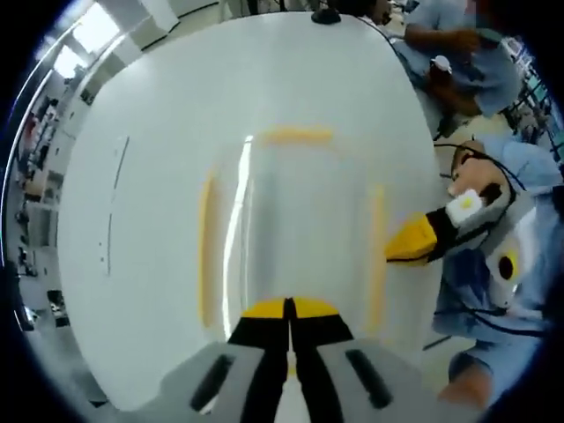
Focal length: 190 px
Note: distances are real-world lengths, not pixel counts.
A straight line from point (383, 195) to point (415, 157) would be eight centimetres long.
From the lens, point (190, 247) is about twenty-one centimetres away.
Point (149, 174) sits twenty-four centimetres from the camera.
The straight-line distance between point (190, 247) and point (376, 308) is twenty-four centimetres.
Point (356, 228) appears at a camera distance of twenty centimetres.
Point (376, 308) lies at roughly eighteen centimetres from the camera.
